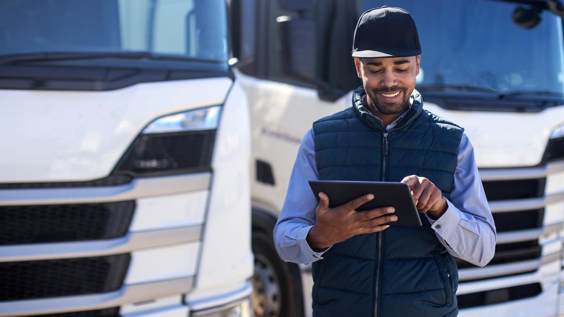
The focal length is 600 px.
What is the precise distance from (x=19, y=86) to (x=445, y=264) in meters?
2.16

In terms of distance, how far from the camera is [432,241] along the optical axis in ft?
6.79

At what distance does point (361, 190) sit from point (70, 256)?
1778mm

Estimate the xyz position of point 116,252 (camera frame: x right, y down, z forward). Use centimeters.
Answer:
(-84, 48, 305)

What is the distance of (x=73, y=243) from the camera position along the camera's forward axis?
300 centimetres

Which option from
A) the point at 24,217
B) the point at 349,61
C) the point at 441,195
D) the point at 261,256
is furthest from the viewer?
the point at 261,256

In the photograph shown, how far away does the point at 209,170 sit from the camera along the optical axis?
326cm

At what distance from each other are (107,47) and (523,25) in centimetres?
297

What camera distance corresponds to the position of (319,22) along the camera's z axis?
4014 mm

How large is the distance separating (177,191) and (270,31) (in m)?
1.88

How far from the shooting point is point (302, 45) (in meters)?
4.22

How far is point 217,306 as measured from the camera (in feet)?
10.8

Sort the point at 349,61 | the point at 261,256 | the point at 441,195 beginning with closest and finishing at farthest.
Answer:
the point at 441,195, the point at 349,61, the point at 261,256

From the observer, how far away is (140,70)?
324 cm

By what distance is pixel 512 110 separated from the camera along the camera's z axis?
13.6 feet

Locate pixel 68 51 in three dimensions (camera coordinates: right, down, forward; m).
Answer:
(-1.14, -0.57, 3.21)

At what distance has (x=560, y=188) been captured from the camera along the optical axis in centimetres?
452

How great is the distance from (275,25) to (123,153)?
6.20 ft

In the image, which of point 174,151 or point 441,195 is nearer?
point 441,195

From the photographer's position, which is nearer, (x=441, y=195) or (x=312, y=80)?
(x=441, y=195)

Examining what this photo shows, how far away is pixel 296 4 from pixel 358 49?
186cm

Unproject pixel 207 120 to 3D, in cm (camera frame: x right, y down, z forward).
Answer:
(-40, -21, 327)
